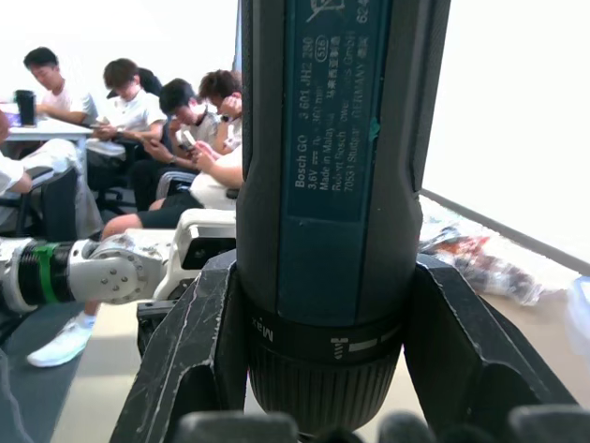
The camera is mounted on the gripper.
Find out if the spot at pixel (x=108, y=257) is farther than 53 centimetres from the camera
Reply YES or NO.
NO
More than 10 centimetres between the camera and the spot at pixel (x=321, y=347)? Reply YES or NO.
NO
Is the spot at pixel (x=253, y=301) less than 10 centimetres from the camera? Reply YES or NO.
YES
Looking at this photo, what's the depth of the spot at pixel (x=265, y=306)?
It's roughly 7.3 centimetres from the lens.
I want to know how far the spot at pixel (x=473, y=300) is from the camera.
Looks like 6.7 centimetres.
